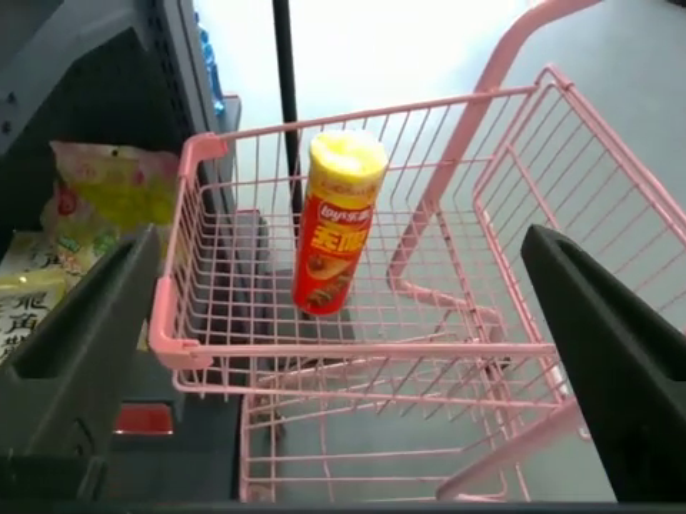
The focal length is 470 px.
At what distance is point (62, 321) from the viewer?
0.082m

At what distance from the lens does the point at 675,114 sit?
73.99 inches

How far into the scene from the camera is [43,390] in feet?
0.223

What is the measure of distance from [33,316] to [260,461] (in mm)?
510

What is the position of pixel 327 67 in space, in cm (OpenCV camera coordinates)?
(-6.8, -83.2, 203.7)

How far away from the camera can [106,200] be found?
52.8 cm

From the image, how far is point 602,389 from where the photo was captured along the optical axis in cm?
9.0

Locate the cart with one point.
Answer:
[276, 343]

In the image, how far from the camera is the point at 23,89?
244 mm

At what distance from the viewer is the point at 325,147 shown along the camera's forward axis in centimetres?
36.9

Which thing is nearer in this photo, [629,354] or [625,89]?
[629,354]

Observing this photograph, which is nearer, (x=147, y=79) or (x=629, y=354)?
(x=629, y=354)

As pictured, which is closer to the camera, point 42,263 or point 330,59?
point 42,263

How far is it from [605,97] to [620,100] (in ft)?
0.188

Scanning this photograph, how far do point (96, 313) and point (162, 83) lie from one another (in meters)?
0.472

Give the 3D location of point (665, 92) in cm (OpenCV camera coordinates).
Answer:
(129.5, -66.7, 197.8)

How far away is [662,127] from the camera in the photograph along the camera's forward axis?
5.980ft

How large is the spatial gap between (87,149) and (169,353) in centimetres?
30.8
